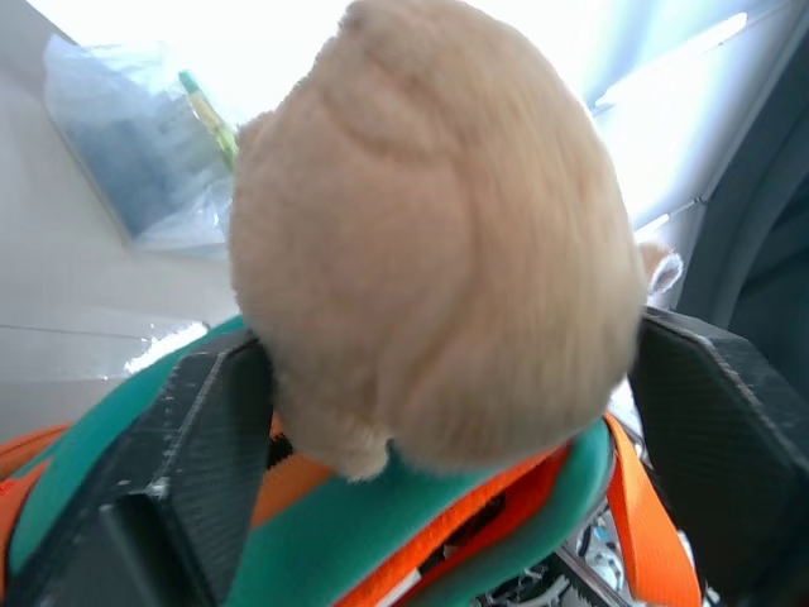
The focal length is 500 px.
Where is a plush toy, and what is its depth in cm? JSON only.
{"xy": [430, 252], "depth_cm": 6.8}
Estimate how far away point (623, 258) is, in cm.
7.5
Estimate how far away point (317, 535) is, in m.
0.107
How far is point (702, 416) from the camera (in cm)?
7.1
